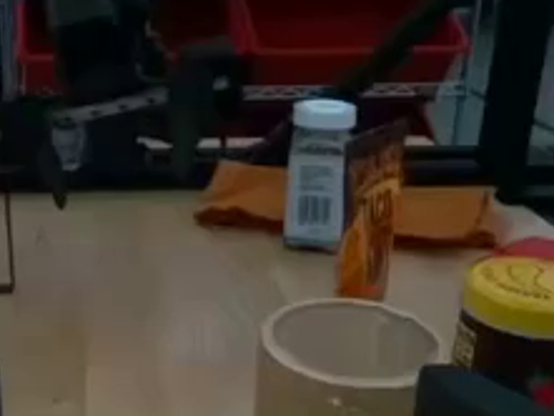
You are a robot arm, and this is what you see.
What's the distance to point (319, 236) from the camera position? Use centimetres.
62.5 centimetres.

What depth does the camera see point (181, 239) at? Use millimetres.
633 millimetres.

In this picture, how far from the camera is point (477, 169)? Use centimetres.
80.9 centimetres.

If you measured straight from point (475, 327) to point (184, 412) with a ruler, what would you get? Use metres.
0.160 metres.

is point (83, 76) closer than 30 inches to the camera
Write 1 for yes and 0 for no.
1

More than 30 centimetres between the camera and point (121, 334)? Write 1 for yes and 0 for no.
1

